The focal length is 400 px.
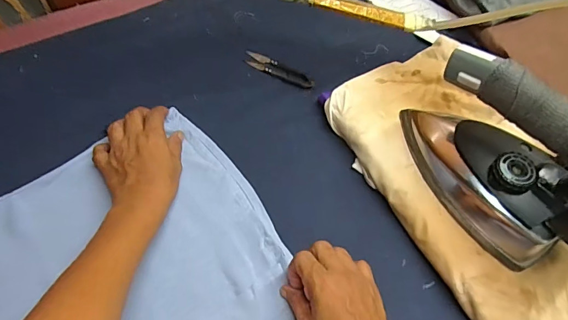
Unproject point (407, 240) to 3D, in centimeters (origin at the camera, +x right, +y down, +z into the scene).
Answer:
(12.9, 8.4, 41.6)

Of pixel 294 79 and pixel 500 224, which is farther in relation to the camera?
pixel 294 79

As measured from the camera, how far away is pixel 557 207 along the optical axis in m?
0.348

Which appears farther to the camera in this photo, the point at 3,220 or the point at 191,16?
the point at 191,16

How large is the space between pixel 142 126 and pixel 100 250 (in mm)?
149

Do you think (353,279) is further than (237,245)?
No

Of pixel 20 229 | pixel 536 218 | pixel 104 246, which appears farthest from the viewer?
pixel 20 229

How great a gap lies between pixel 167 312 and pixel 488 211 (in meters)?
0.319

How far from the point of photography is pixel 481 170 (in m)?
0.385

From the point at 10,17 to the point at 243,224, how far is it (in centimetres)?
43.5

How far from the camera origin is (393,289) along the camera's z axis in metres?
0.403

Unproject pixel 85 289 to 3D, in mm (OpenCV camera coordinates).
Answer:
(-139, 90, 280)

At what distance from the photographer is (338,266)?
35.4 centimetres

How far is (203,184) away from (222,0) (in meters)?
0.295

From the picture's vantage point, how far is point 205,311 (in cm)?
37.2

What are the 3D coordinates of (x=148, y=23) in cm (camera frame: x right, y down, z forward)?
(-18.5, -18.7, 54.7)

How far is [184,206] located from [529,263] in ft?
1.130

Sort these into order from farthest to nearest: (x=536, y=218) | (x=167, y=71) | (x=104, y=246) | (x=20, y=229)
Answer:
1. (x=167, y=71)
2. (x=20, y=229)
3. (x=536, y=218)
4. (x=104, y=246)

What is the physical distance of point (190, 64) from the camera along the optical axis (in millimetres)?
518

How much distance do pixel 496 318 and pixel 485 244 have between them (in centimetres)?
6.6

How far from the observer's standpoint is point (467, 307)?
37.1 cm

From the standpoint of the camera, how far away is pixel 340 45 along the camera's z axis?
557mm

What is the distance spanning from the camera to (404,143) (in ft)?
1.446
